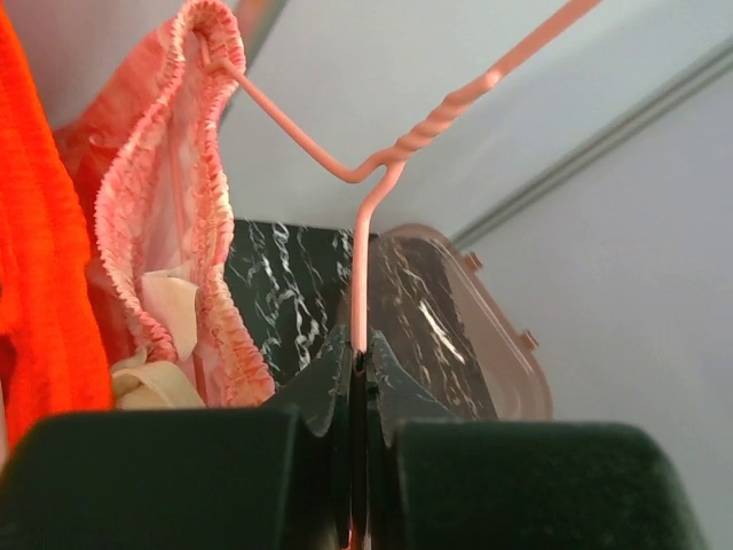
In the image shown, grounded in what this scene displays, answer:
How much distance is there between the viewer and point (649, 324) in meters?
0.704

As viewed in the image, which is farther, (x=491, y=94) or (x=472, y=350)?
(x=472, y=350)

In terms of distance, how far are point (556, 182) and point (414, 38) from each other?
1.506ft

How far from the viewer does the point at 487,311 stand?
83.8cm

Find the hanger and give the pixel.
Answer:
(395, 152)

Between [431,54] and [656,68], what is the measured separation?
36.7cm

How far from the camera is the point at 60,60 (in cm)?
38.8

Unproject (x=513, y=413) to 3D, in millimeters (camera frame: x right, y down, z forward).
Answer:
(262, 241, 800)

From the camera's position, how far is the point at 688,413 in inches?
26.06

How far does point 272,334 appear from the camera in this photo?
2.109ft

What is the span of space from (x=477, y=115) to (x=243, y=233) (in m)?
0.386

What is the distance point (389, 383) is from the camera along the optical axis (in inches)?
3.90

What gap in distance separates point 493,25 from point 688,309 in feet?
1.664

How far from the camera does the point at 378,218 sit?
82.6 cm

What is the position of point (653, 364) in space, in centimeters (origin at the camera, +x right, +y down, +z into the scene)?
(45.1, 13.6, 69.9)

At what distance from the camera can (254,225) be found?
2.338 ft

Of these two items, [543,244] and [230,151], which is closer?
[230,151]
